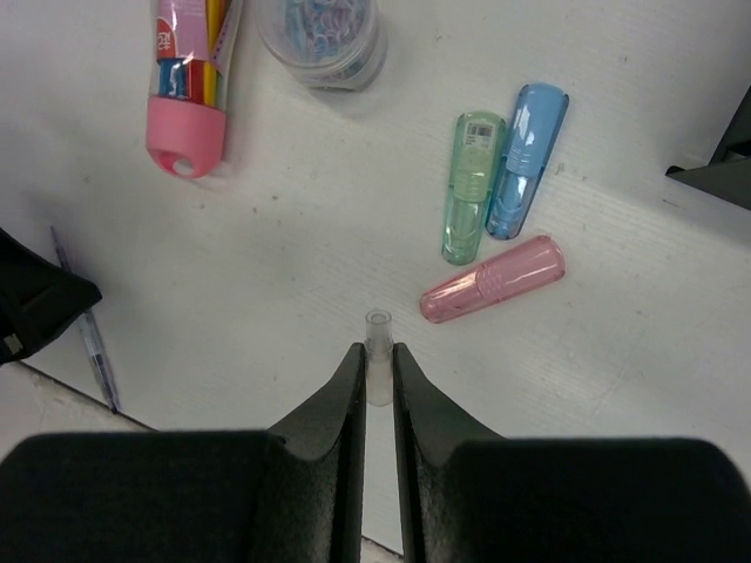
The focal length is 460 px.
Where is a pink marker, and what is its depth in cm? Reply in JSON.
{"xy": [533, 264], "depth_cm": 25.7}
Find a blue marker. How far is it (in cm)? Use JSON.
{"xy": [543, 102], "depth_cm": 24.3}
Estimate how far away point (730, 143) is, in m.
0.228
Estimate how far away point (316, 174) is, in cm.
28.3
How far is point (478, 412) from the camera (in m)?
0.287
